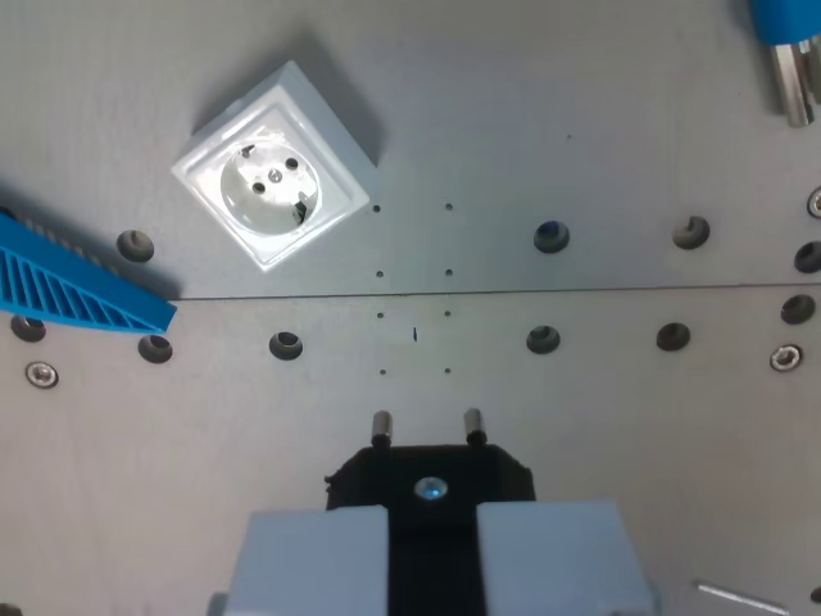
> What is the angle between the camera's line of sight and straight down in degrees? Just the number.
28
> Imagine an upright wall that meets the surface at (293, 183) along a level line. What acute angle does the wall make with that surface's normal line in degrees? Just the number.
13
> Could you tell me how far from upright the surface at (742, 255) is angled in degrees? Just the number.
90
